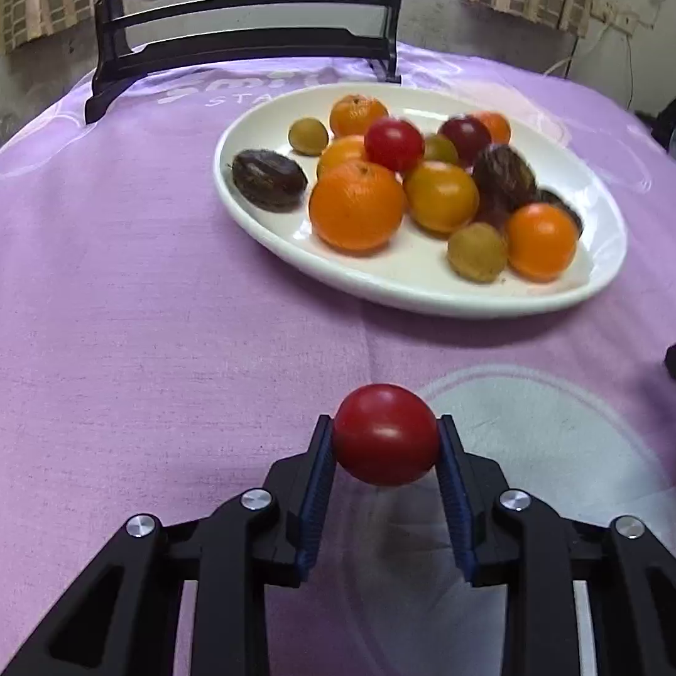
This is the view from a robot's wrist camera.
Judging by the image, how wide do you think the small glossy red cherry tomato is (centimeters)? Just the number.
3.0

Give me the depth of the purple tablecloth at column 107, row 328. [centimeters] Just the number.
14.8

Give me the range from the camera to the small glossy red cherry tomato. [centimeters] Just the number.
10.3

